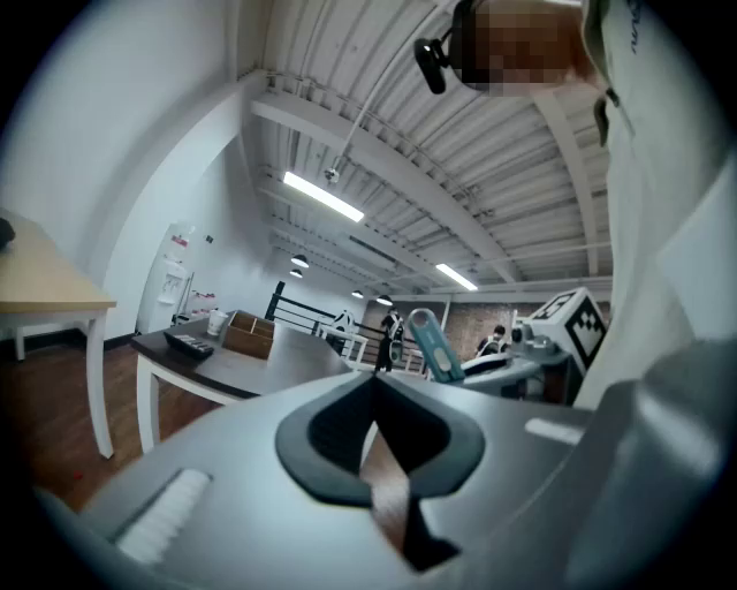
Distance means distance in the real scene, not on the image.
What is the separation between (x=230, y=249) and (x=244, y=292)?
55.93 inches

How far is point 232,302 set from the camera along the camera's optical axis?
2.821m

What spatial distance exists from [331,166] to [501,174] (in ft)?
5.585

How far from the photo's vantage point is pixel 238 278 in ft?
9.182

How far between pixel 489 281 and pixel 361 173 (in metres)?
2.818

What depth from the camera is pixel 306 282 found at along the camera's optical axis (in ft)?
12.456

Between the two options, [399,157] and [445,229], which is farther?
[445,229]

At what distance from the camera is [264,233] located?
10.247ft

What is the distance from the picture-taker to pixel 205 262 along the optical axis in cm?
166.3

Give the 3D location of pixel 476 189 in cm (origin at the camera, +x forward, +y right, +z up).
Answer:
(135.6, 105.3, 98.2)

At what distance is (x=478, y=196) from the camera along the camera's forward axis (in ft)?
4.653

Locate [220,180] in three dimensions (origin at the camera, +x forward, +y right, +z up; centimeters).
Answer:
(128.6, -148.8, 115.0)

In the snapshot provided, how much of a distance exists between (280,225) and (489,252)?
355.1cm

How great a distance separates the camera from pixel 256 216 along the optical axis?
2.470 meters

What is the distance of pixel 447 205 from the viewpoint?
1.526 m

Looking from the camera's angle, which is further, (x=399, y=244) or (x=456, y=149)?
(x=399, y=244)

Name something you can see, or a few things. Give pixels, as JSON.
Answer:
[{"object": "knife", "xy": [432, 343]}]

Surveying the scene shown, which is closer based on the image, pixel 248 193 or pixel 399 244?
pixel 248 193
